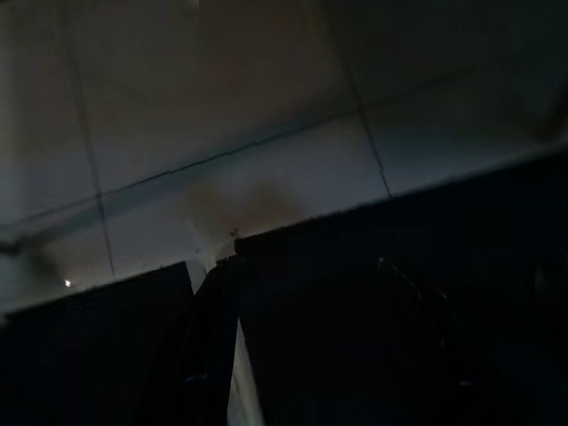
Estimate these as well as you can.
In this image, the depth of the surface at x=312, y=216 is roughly 0.578 metres.
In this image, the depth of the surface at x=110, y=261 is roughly 0.629 metres.
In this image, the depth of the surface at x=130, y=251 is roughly 0.625 metres.
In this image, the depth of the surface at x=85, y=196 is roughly 0.666 metres.
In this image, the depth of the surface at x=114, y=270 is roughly 0.624 metres.
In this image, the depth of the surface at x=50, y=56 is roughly 0.753 metres.
